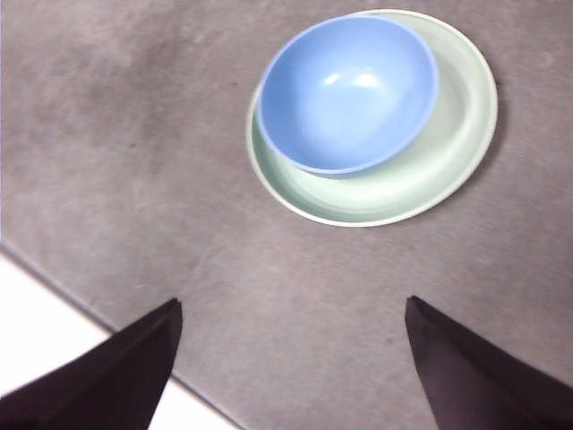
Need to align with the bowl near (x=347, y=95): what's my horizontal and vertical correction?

4.9 centimetres to the right, 3.9 centimetres up

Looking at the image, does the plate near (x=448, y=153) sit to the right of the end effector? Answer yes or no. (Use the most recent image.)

yes

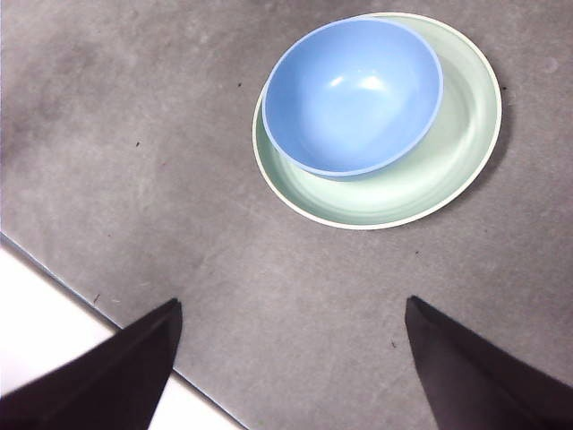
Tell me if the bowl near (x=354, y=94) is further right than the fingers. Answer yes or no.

yes

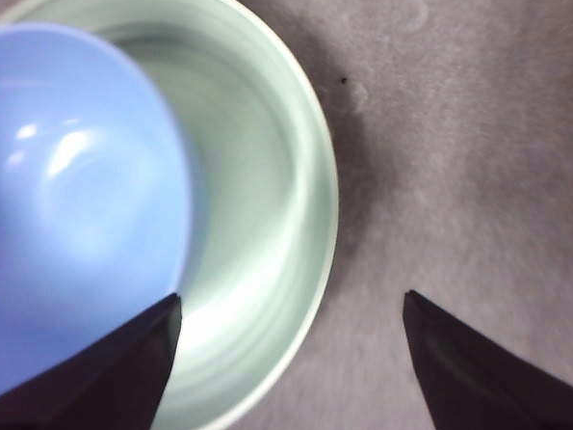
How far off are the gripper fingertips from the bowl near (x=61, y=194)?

approx. 15.0 centimetres

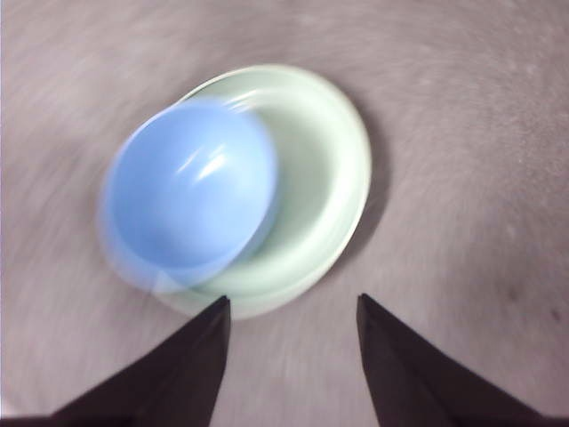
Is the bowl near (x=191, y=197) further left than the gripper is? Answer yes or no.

yes

